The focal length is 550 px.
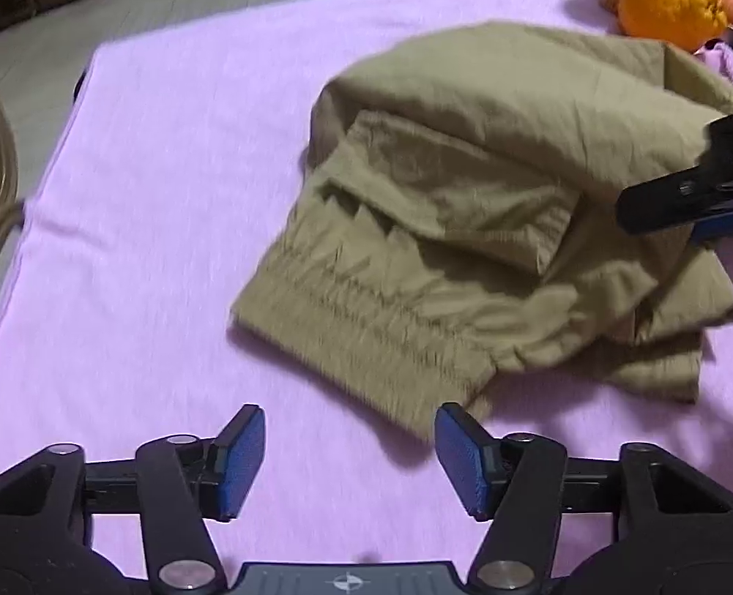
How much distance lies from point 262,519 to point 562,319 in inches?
5.61

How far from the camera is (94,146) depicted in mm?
391

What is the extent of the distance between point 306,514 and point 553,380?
0.395ft

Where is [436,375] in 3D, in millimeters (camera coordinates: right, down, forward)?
(27, 30, 208)

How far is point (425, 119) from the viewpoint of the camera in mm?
241

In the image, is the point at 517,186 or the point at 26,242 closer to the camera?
the point at 517,186

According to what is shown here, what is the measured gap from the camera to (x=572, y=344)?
0.640ft

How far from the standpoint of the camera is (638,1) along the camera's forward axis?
378 mm

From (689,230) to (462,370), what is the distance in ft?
0.330

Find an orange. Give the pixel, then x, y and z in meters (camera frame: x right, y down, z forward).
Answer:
(670, 4), at (0.259, -0.245, 0.358)

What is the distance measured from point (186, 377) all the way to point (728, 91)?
13.35 inches

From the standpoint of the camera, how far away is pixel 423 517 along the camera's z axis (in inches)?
7.94

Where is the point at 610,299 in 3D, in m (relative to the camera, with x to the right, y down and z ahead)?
(0.091, 0.001, 0.189)

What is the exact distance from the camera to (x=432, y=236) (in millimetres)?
234

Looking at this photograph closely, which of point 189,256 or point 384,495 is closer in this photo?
point 384,495

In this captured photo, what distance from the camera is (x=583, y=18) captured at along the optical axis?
0.464 meters

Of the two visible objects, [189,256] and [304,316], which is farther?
[189,256]

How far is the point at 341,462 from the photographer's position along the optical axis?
22.0 centimetres
